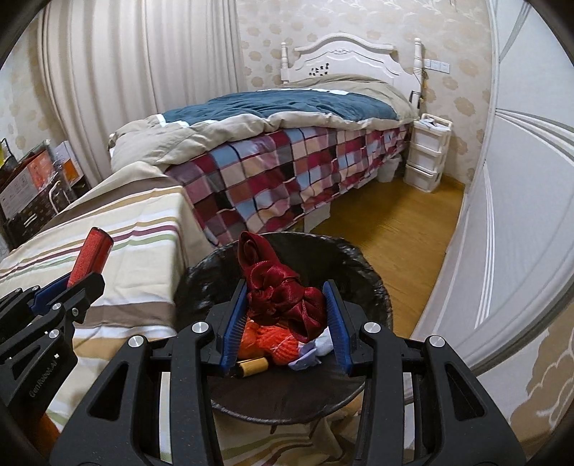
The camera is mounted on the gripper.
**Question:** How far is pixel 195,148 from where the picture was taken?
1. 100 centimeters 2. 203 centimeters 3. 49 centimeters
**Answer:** 3. 49 centimeters

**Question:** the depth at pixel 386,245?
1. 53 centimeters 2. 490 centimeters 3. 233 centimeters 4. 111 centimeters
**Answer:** 4. 111 centimeters

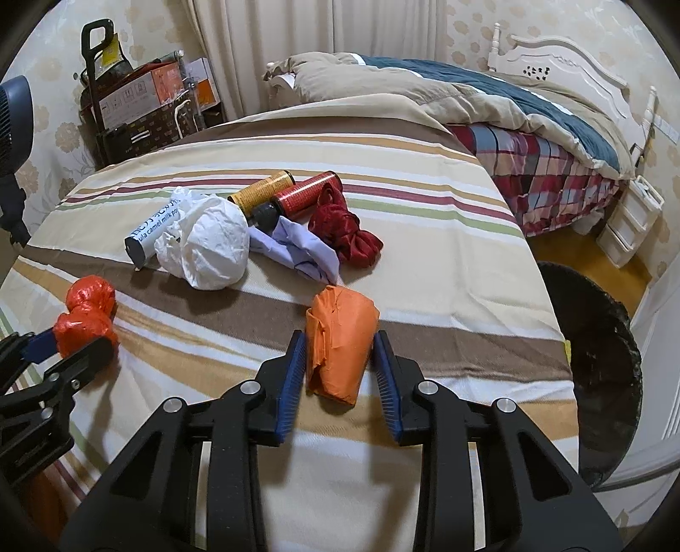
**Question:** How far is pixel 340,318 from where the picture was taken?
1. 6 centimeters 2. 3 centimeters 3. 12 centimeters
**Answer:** 3. 12 centimeters

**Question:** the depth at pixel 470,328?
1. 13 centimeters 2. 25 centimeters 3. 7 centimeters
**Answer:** 1. 13 centimeters

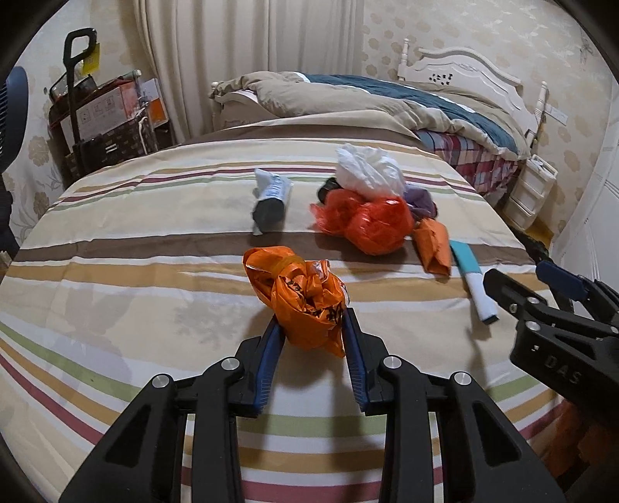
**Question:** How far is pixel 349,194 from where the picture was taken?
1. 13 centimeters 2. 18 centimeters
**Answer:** 2. 18 centimeters

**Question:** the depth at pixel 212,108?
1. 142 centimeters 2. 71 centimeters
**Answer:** 1. 142 centimeters

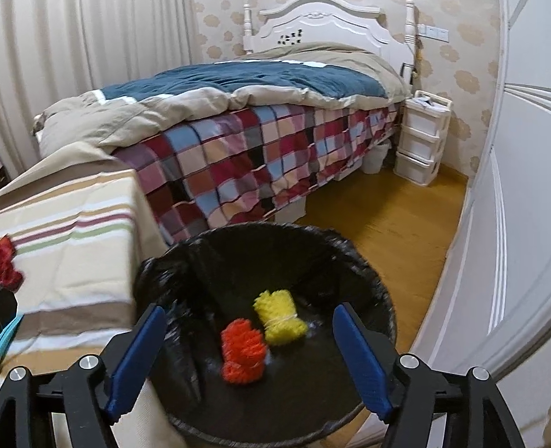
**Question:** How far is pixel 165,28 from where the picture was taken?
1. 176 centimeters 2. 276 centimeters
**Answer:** 1. 176 centimeters

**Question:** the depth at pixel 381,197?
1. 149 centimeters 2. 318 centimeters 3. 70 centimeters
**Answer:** 1. 149 centimeters

